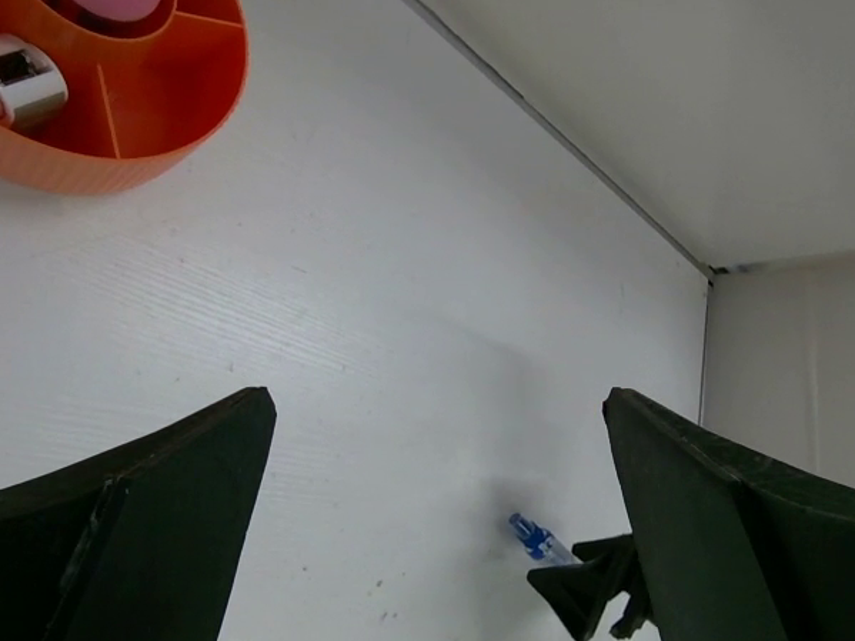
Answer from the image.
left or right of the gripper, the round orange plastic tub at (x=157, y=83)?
left
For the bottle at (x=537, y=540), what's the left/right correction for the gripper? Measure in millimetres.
81 right
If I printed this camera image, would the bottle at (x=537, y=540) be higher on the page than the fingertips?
no
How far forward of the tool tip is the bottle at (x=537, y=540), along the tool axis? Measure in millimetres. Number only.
106
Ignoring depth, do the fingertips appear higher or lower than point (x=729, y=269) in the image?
lower
